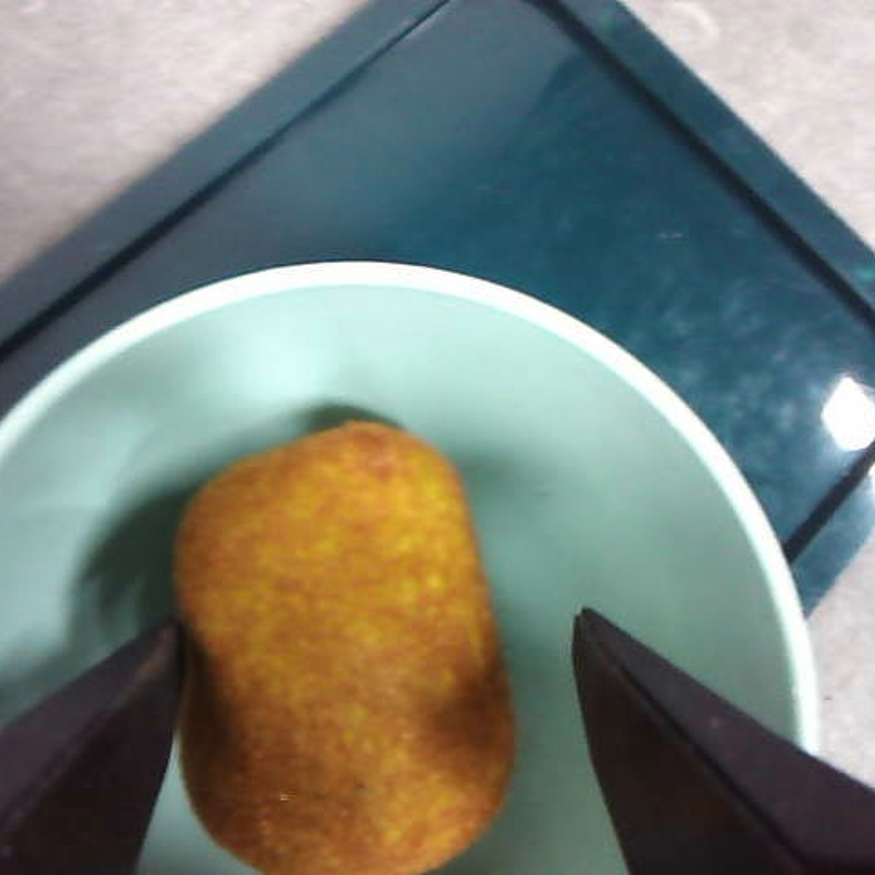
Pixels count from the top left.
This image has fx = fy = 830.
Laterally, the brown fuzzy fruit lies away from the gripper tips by 0.3 inches to the left.
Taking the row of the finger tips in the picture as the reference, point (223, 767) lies below it.
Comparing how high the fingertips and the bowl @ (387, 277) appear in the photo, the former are lower.
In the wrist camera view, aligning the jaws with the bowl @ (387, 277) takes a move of 0.0 inches to the left and 2.0 inches up.
